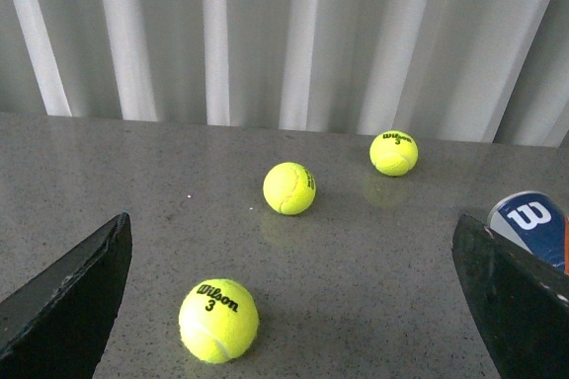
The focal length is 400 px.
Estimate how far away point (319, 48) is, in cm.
61.9
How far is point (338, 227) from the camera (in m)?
0.495
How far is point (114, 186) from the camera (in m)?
0.545
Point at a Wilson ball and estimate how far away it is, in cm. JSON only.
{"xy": [218, 321], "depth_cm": 31.3}
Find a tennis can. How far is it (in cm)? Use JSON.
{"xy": [529, 223], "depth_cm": 35.9}
